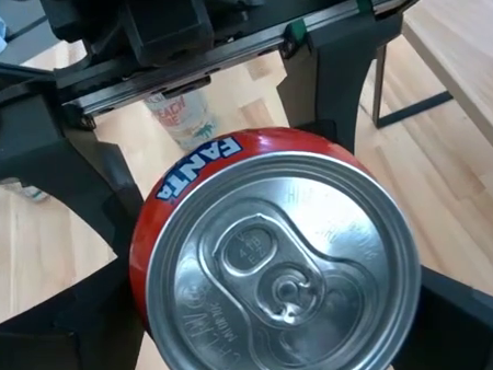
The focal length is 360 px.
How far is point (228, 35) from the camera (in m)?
0.116
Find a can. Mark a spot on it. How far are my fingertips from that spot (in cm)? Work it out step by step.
Where the fingertips would meet: pixel (262, 257), depth ≈ 10.9 cm
Can: pixel (276, 272), depth ≈ 7.3 cm
Forward = object depth - fingertip depth = 7.3 - 10.9 = -3.6 cm
Right of the fingertips ≈ -0.1 cm
Down from the fingertips ≈ -0.3 cm
Total distance = √(forward² + right² + down²) = √((-3.6)² + (-0.1)² + (-0.3)²) = 3.6 cm
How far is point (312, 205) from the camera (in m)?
0.074
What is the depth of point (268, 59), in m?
0.448
